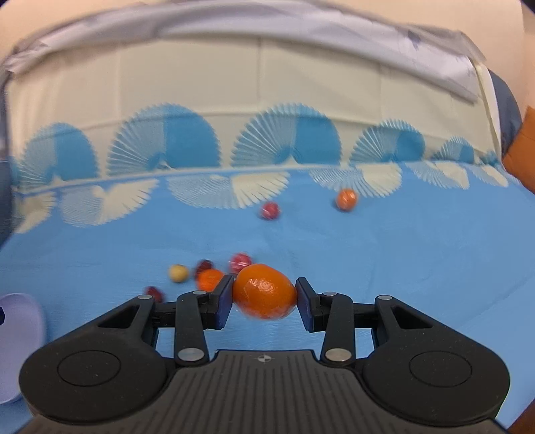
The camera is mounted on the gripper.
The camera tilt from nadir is 53°.
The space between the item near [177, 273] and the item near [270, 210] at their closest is 17 cm.
